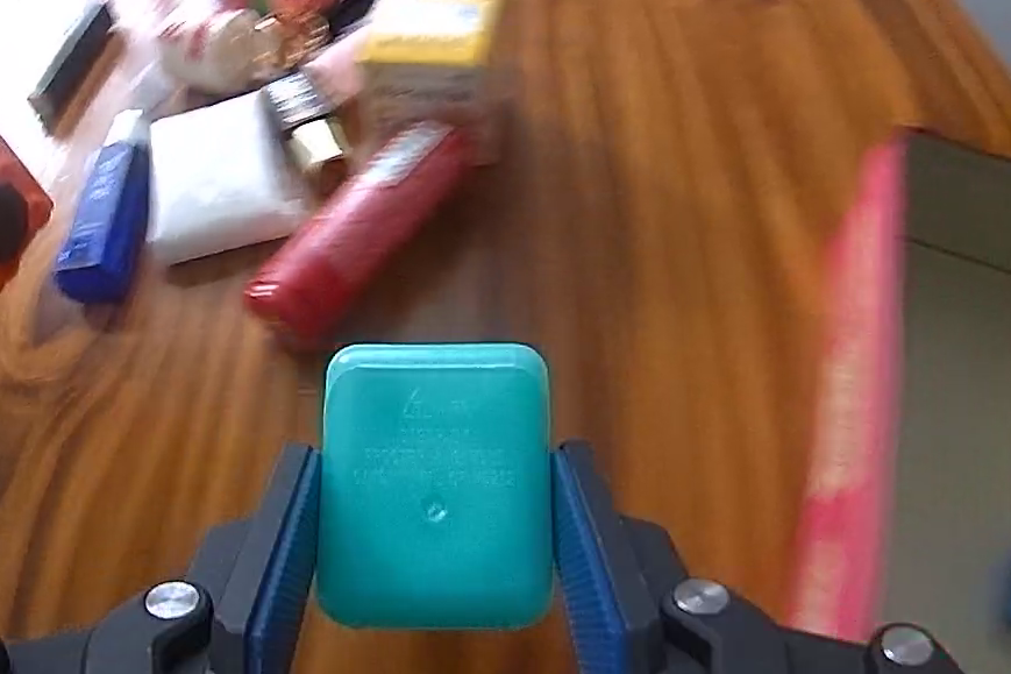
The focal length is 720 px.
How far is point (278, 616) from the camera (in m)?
0.08
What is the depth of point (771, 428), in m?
0.20
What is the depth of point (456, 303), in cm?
23.9
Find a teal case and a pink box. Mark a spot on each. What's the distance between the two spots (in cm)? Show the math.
Teal case: pixel (435, 480), depth ≈ 11.0 cm
Pink box: pixel (844, 373), depth ≈ 18.4 cm
Difference in the image plane ≈ 12.0 cm
Depth difference = 18.4 - 11.0 = 7.4 cm
Distance = √(difference in the image plane² + depth difference²) = √(12.0² + 7.4²) = 14.1 cm
